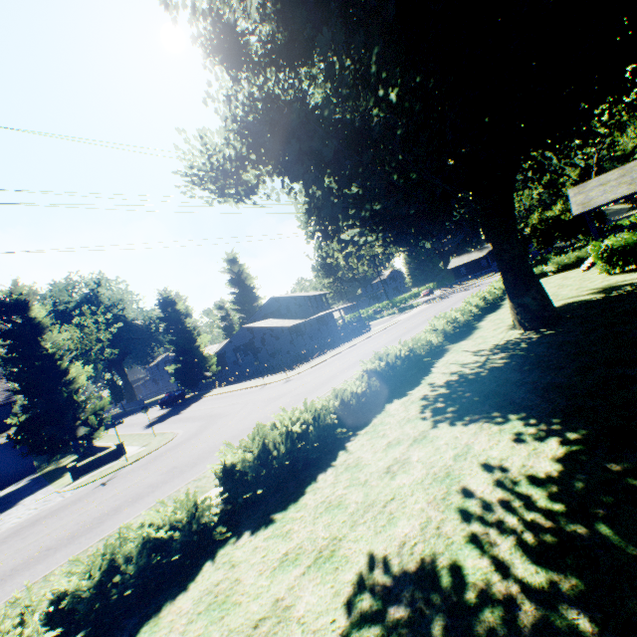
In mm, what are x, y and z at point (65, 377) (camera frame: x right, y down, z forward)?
(-21921, 5125, 27562)

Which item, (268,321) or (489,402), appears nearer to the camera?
(489,402)

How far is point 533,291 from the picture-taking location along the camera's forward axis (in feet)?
47.9

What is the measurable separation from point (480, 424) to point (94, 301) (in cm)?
7493

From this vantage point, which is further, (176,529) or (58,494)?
(58,494)

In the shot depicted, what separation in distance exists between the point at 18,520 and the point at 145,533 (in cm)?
1399

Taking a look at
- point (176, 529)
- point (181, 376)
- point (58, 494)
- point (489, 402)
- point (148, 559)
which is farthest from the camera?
point (181, 376)

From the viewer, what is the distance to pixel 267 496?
27.3 ft

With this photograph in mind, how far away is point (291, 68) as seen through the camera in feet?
31.6

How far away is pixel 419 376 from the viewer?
13.9 meters

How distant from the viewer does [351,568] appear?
5047 millimetres

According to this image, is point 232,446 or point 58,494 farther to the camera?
point 58,494

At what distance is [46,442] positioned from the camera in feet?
81.8

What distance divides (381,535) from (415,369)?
413 inches

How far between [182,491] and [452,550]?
29.9 feet

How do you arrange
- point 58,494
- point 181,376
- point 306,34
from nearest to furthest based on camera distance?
point 306,34
point 58,494
point 181,376

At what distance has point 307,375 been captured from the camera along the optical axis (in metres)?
25.4

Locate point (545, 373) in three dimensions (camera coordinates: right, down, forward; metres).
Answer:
(6.79, 1.65, 9.51)

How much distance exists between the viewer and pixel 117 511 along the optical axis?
11.3 meters

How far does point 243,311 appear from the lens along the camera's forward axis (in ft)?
233

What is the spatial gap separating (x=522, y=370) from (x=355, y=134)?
9012mm

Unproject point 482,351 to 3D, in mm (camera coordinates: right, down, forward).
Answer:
(7281, 1483, 14164)

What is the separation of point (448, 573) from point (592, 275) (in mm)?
26577
